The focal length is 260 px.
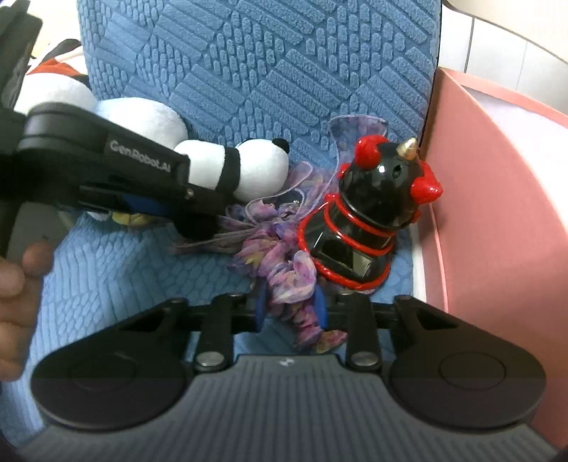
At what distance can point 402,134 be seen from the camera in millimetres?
189

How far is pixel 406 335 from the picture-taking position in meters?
0.068

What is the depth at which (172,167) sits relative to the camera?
13.4cm

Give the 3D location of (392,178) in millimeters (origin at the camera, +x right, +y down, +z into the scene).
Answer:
(53, -23, 130)

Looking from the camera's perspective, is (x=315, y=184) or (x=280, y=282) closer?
(x=280, y=282)

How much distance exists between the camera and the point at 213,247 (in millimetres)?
202

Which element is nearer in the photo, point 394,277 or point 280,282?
point 280,282

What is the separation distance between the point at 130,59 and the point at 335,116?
0.210m

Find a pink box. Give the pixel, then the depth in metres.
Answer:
(497, 213), 0.091 metres

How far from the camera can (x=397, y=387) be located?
46mm

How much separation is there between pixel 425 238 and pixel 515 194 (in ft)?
0.349

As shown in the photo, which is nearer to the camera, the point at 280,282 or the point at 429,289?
the point at 280,282

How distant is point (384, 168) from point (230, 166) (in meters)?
0.124

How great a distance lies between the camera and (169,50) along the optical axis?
0.613 ft

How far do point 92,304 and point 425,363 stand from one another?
0.234m

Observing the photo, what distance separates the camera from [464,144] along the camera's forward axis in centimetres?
12.7

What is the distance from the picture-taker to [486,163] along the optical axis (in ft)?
0.336

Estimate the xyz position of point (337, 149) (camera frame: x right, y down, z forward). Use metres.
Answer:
(0.041, -0.063, 0.220)
